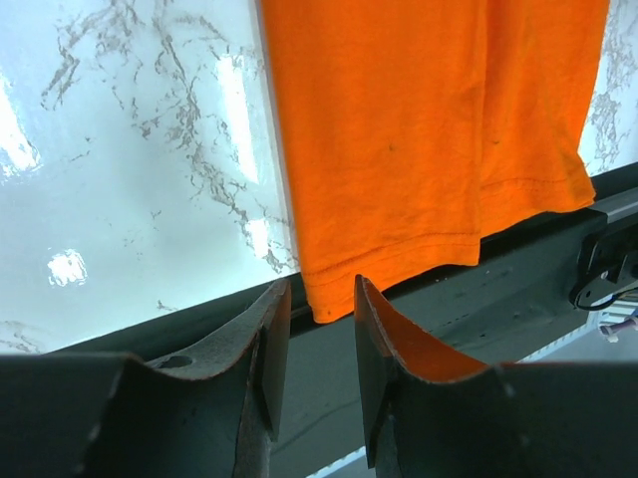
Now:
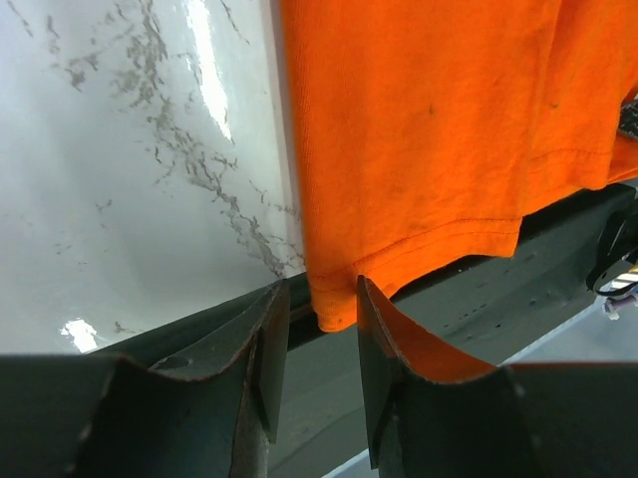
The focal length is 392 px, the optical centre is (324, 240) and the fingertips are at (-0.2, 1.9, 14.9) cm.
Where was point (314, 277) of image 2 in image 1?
[306, 275]
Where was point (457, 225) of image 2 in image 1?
[425, 238]
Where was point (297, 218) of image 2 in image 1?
[291, 228]
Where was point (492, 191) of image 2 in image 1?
[452, 210]
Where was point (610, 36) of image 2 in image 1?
[531, 89]
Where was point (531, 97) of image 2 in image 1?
[472, 136]
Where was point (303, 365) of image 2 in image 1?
[302, 354]
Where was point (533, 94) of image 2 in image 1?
[474, 134]
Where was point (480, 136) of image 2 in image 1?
[436, 167]
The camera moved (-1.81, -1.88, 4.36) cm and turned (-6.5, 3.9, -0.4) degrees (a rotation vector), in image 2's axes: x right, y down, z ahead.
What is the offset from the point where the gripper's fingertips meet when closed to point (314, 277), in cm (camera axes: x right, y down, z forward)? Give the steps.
In image 1: (306, 275)
Lens distortion: small
With the camera's turn undone = (306, 275) rotated by (6.5, -3.9, 0.4) degrees = (279, 230)
Shift in y = 230 - 277 = -47 px
Pixels from centre = 230 - 240 = -10 px
Depth = (focal length * move down - pixels from centre * move ahead) / shift = (392 * (-1.88) - (-10) * 4.36) / (-47) = (-736.96 - (-43.6)) / (-47) = -693.36 / (-47) = 14.8 cm
Right of the camera = (x - centre x) * depth / focal length = (314 - 324) * 14.8 / 392 = -0.4 cm
Down from the camera = (y - centre y) * depth / focal length = (277 - 240) * 14.8 / 392 = 1.4 cm
From the fingertips = (right, down, depth) - fingertips = (-0.4, 1.4, 14.8) - (-0.2, 1.9, 14.9) = (-0.2, -0.5, -0.1) cm
Between the fingers? yes
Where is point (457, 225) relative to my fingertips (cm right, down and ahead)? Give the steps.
In image 1: (425, 238)
Lens distortion: small
With the camera's turn undone = (425, 238) rotated by (6.5, -3.9, 0.4) degrees = (398, 194)
Shift in x = 398 - 457 = -59 px
Pixels from centre = 398 - 324 = 74 px
Depth = (focal length * move right - pixels from centre * move ahead) / shift = (392 * (-1.81) - 74 * 4.36) / (-59) = (-709.52 - 322.64) / (-59) = -1032.16 / (-59) = 17.5 cm
Right of the camera = (x - centre x) * depth / focal length = (457 - 324) * 17.5 / 392 = 5.9 cm
Down from the camera = (y - centre y) * depth / focal length = (225 - 240) * 17.5 / 392 = -0.7 cm
From the fingertips = (right, down, depth) - fingertips = (5.9, -0.7, 17.5) - (-0.2, 1.9, 14.9) = (6.1, -2.6, 2.6) cm
Between the fingers? no
